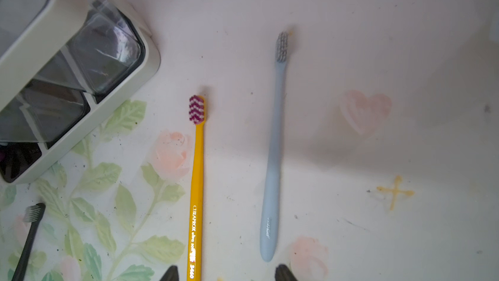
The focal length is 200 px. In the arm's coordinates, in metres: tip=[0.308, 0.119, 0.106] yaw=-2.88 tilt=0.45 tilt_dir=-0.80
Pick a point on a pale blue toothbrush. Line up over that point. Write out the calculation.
Pale blue toothbrush: pixel (270, 206)
Spot straight below the gripper: (251, 208)
Offset right in the picture ≈ 0.018 m
Offset up in the picture ≈ 0.003 m
Picture right, in the arm's axes = (cos(yaw), sin(yaw)) = (cos(-2.88), sin(-2.88)) = (-0.966, -0.259)
Picture up, in the arm's axes = (-sin(yaw), cos(yaw)) = (0.259, -0.966)
Move = offset right · picture right + offset up · picture up = 0.018 · (-0.966, -0.259) + 0.003 · (0.259, -0.966) = (-0.017, -0.008) m
Goal = tip + move = (0.308, 0.119) + (-0.017, -0.008) = (0.291, 0.111) m
Length of the move = √((-0.017)² + (-0.008)²) = 0.019 m
Lined up to begin with (within 0.02 m)? 0.019 < 0.02, so yes
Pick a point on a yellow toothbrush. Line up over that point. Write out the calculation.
Yellow toothbrush: pixel (197, 114)
Spot straight below the gripper: (251, 208)
Offset right in the picture ≈ -0.047 m
Offset up in the picture ≈ 0.082 m
Picture right, in the arm's axes = (cos(yaw), sin(yaw)) = (cos(-2.88), sin(-2.88)) = (-0.966, -0.259)
Picture up, in the arm's axes = (-sin(yaw), cos(yaw)) = (0.259, -0.966)
Move = offset right · picture right + offset up · picture up = -0.047 · (-0.966, -0.259) + 0.082 · (0.259, -0.966) = (0.067, -0.067) m
Goal = tip + move = (0.308, 0.119) + (0.067, -0.067) = (0.375, 0.052) m
Length of the move = √(0.067² + (-0.067)²) = 0.095 m
Lined up to begin with (within 0.02 m)? 0.095 ≥ 0.02, so no
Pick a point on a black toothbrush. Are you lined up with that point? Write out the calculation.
Black toothbrush: pixel (35, 212)
Spot straight below the gripper: (251, 208)
Offset right in the picture ≈ -0.265 m
Offset up in the picture ≈ -0.022 m
Picture right, in the arm's axes = (cos(yaw), sin(yaw)) = (cos(-2.88), sin(-2.88)) = (-0.966, -0.259)
Picture up, in the arm's axes = (-sin(yaw), cos(yaw)) = (0.259, -0.966)
Move = offset right · picture right + offset up · picture up = -0.265 · (-0.966, -0.259) + (-0.022) · (0.259, -0.966) = (0.250, 0.090) m
Goal = tip + move = (0.308, 0.119) + (0.250, 0.090) = (0.558, 0.209) m
Length of the move = √(0.250² + 0.090²) = 0.266 m
Lined up (within 0.02 m)? 0.266 ≥ 0.02, so no
